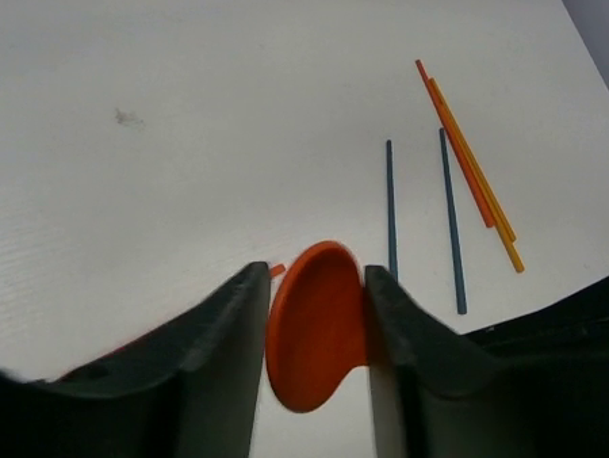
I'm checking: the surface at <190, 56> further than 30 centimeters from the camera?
Yes

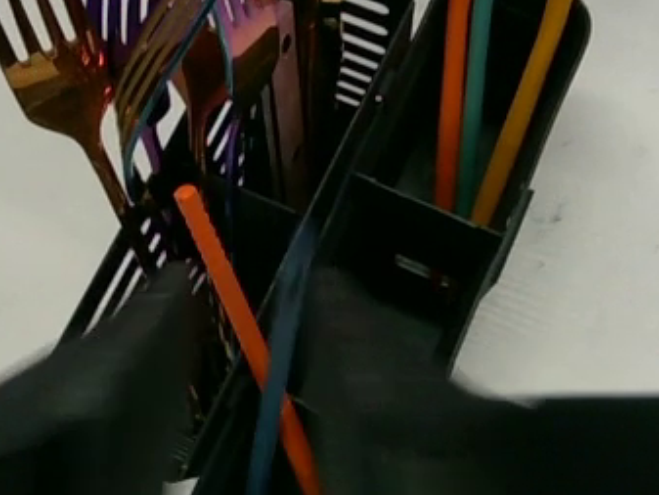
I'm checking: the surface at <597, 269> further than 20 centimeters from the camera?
Yes

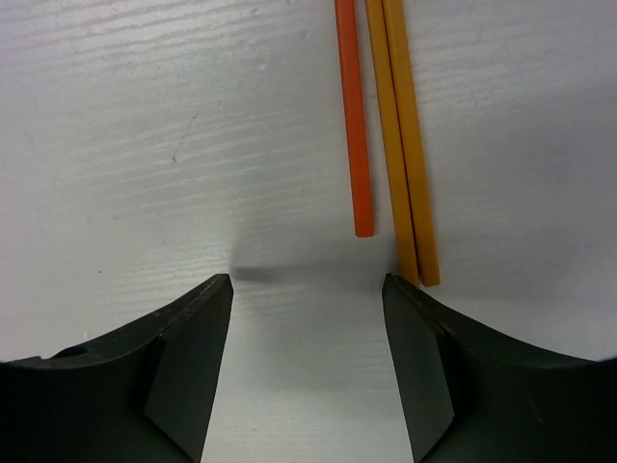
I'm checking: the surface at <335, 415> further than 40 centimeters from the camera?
No

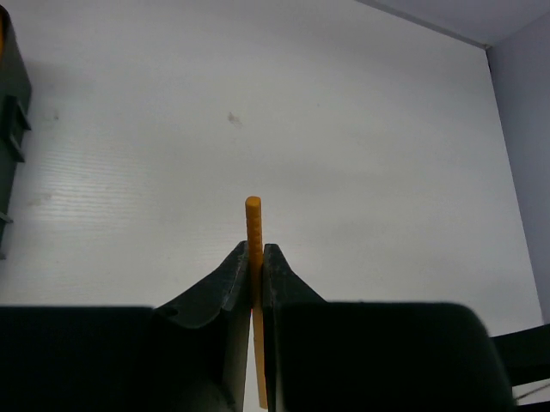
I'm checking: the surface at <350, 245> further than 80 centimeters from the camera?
No

